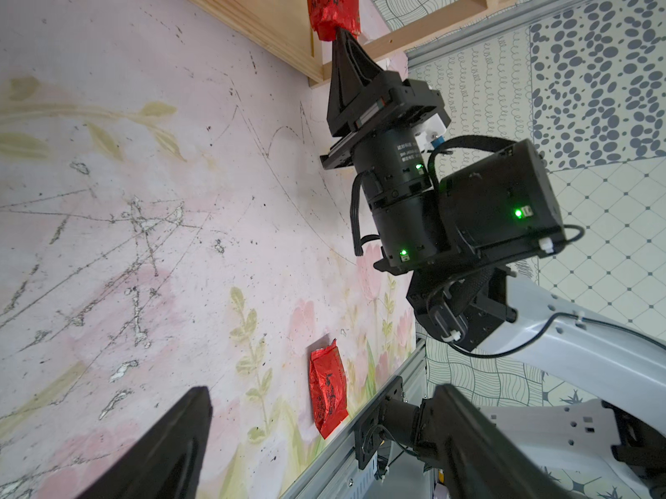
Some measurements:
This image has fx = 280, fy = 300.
The gap from the gripper tips to the red packet at column 328, row 376 is around 11 in.
